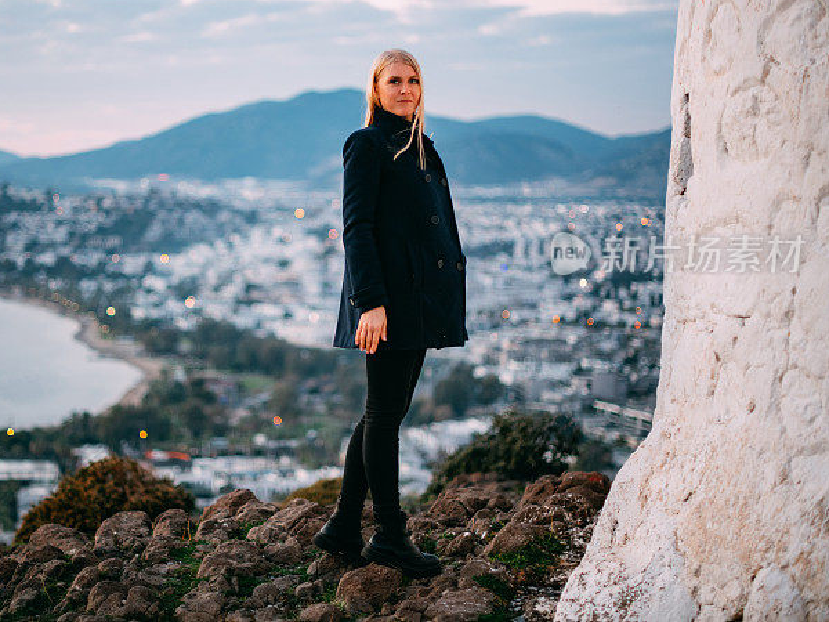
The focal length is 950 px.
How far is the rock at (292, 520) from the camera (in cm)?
395.9
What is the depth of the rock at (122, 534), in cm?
426.6
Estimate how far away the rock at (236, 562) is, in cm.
351.6
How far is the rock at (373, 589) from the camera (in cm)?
311.3
